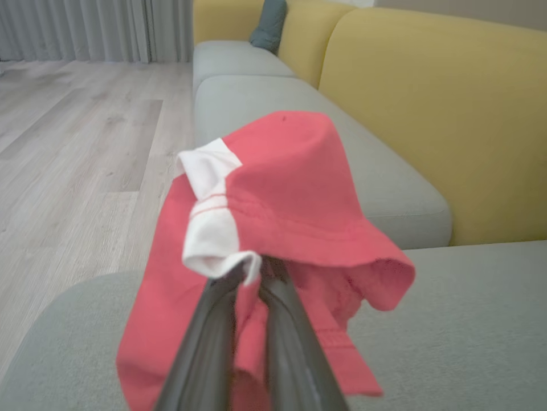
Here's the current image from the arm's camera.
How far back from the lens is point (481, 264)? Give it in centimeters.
~46.2 centimeters

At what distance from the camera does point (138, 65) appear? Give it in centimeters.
~287.8 centimeters

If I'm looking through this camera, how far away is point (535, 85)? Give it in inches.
~21.8 inches

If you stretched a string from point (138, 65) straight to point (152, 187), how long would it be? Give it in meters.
~2.427 meters

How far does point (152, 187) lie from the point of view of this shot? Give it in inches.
~45.0 inches

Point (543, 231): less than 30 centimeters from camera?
no

